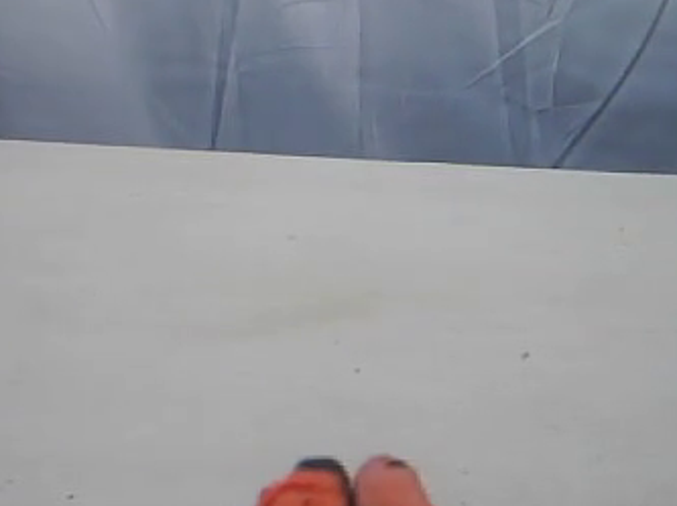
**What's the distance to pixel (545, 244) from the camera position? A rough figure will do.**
Maybe 24 in.

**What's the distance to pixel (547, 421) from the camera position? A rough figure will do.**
Maybe 18 in.

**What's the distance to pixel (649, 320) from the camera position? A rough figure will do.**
Maybe 21 in.

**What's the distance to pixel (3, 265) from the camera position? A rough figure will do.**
Maybe 22 in.

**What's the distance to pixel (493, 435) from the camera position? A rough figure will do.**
Maybe 17 in.

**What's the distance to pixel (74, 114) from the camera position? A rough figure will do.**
Maybe 33 in.

